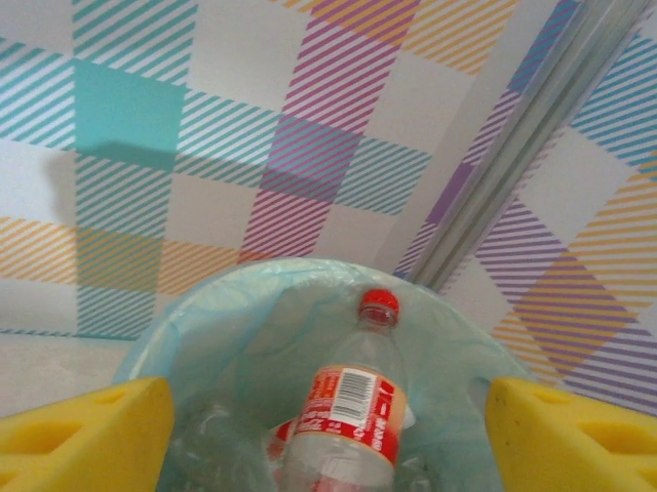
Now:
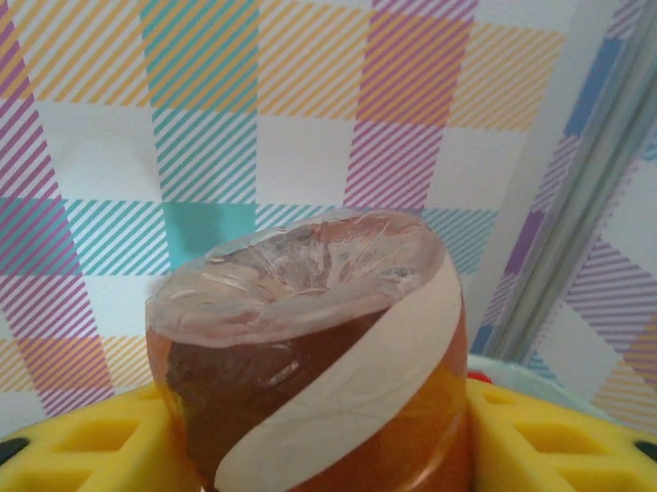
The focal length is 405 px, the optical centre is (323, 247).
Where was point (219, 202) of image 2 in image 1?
[143, 75]
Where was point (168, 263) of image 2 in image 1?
[72, 138]
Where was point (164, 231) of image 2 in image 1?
[72, 95]
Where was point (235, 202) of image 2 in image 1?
[162, 80]
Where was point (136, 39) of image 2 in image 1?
out of view
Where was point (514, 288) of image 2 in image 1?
[432, 239]
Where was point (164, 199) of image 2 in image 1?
[76, 55]
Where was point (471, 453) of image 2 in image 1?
on the gripper
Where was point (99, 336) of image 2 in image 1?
out of view
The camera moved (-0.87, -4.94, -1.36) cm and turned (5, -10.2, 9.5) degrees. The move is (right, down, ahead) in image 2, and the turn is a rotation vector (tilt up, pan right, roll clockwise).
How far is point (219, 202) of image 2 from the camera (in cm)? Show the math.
In image 1: (143, 75)
Lens distortion: small
With the camera's turn undone = (143, 75) rotated by (-5, 10.2, -9.5) degrees = (207, 148)
Parallax in y = 148 − 202 = -54 px
Pixels from centre = 148 − 247 = -99 px
Depth = (focal length × move down − pixels from centre × move ahead) ÷ parallax = (405 × (-4.94) − (-99) × (-1.36)) ÷ (-54) = (-2000.7 − 134.64) ÷ (-54) = -2135.34 ÷ (-54) = 39.5 cm
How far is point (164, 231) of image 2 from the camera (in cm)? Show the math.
In image 1: (72, 95)
Lens distortion: small
With the camera's turn undone = (72, 95) rotated by (-5, 10.2, -9.5) degrees = (151, 178)
Parallax in y = 178 − 231 = -53 px
Pixels from centre = 178 − 247 = -69 px
Depth = (focal length × move down − pixels from centre × move ahead) ÷ parallax = (405 × (-4.94) − (-69) × (-1.36)) ÷ (-53) = (-2000.7 − 93.84) ÷ (-53) = -2094.54 ÷ (-53) = 39.5 cm
